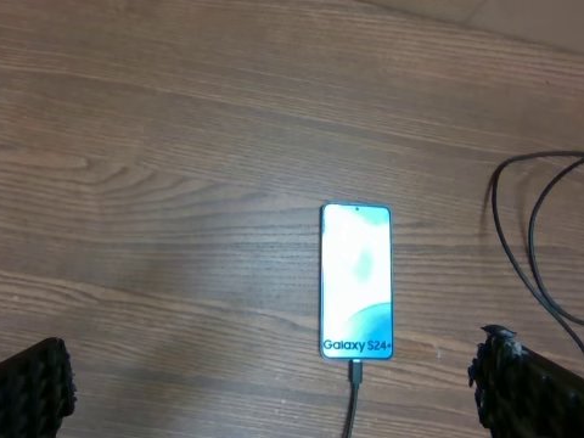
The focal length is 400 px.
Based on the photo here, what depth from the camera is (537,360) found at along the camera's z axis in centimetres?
8.2

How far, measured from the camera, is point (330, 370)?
0.398 metres

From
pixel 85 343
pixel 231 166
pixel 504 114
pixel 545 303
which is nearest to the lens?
pixel 85 343

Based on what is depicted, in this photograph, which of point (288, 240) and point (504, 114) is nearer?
point (288, 240)

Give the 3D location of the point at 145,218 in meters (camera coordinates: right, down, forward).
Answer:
(-0.147, -0.001, 0.385)

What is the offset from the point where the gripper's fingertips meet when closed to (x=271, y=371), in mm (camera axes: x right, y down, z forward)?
(-12, 116, 291)

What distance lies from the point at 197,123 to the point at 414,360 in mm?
335

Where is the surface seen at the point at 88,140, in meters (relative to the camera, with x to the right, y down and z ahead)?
(-0.207, -0.080, 0.386)

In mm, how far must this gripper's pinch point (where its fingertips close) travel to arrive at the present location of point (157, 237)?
316

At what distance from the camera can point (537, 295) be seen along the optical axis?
45.7cm

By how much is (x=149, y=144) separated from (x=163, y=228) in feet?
0.293

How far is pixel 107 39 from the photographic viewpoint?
0.408 meters

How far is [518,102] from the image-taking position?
0.498 metres

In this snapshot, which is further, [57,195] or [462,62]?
[462,62]

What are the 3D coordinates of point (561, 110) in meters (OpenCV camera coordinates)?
(0.330, -0.134, 0.509)

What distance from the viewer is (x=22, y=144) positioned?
0.372 metres

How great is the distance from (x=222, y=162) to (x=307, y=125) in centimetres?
10.3

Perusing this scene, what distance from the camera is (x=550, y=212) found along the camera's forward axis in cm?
48.1

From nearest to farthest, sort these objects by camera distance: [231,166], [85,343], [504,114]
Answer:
[85,343] → [231,166] → [504,114]

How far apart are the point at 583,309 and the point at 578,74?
0.291 meters

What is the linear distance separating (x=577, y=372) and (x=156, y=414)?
44.8cm

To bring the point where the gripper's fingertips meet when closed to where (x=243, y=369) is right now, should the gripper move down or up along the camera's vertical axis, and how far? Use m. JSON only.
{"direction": "down", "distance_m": 0.112}

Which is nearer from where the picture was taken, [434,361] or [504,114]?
[434,361]

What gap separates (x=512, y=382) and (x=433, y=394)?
376mm

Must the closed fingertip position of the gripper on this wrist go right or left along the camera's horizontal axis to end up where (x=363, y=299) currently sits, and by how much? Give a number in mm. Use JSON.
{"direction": "right", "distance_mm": 80}

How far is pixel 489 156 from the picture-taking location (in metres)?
0.477

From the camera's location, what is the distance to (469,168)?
0.469m
